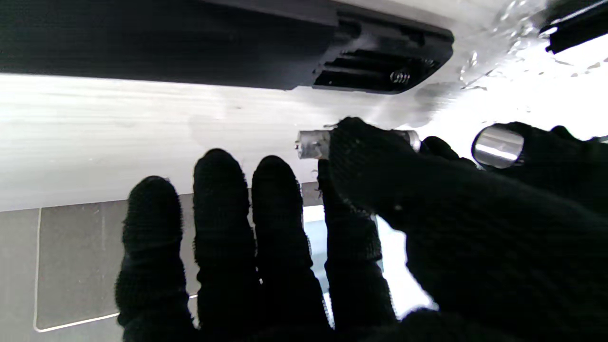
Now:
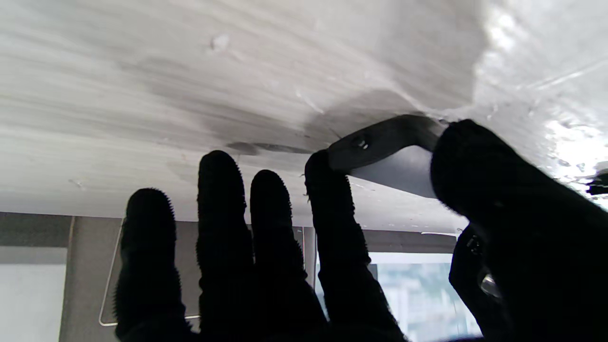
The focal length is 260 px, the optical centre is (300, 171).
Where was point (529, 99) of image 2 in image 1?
out of view
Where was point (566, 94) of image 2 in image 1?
out of view
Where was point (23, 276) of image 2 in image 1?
out of view
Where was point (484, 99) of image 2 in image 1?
out of view
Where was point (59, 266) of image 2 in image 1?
out of view
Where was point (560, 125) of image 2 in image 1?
out of view
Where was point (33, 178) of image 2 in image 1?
out of view
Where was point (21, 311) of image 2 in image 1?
out of view
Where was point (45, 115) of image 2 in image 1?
out of view
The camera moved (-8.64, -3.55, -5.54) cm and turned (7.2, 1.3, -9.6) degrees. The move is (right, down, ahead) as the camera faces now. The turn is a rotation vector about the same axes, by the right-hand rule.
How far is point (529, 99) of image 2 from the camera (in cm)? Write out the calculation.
In image 1: out of view, so can't triangulate
Estimated depth ≈ 7.8 cm
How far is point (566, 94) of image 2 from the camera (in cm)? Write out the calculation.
In image 1: out of view, so can't triangulate
Estimated depth ≈ 7.6 cm
